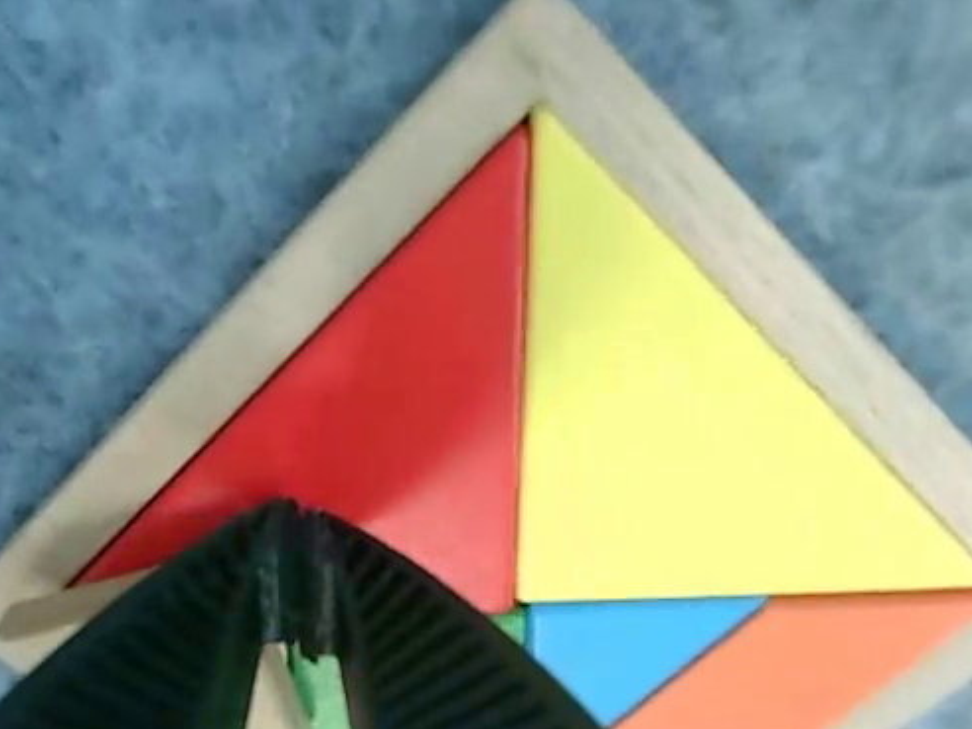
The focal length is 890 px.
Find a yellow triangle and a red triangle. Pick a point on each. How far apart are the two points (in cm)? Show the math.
Yellow triangle: at (690, 469), depth ≈ 12.2 cm
Red triangle: at (388, 419), depth ≈ 11.9 cm
Offset across the image ≈ 4.2 cm
Depth offset = 12.2 − 11.9 = 0.3 cm
Straight-line distance = √(offset across the image² + depth offset²) = √(4.2² + 0.3²) = 4.2 cm
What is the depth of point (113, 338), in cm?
12.5
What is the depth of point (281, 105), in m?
0.115
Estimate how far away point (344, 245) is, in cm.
11.1
